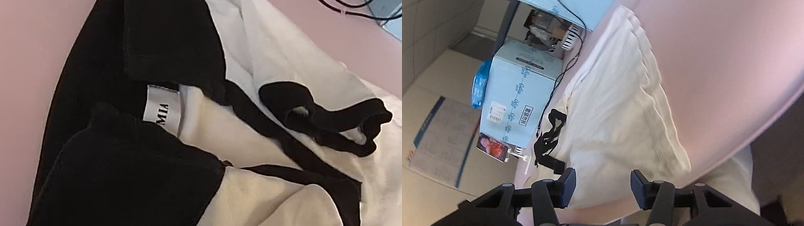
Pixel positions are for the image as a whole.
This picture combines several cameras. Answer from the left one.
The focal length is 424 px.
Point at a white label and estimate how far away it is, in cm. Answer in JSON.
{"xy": [163, 109], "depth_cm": 21.5}
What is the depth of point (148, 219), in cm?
16.5
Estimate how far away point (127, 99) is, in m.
0.210
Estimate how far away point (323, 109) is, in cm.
28.4
